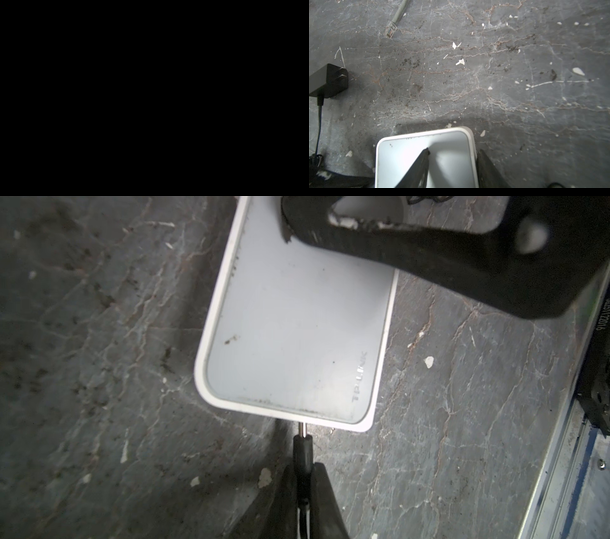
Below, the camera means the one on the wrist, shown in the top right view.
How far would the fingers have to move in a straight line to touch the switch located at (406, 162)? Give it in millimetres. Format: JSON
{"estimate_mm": 47}

